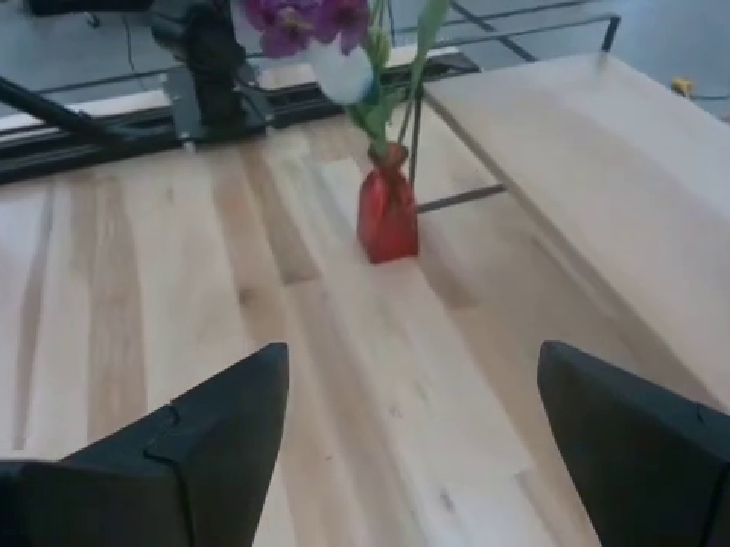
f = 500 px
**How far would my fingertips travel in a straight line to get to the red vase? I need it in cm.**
35.9

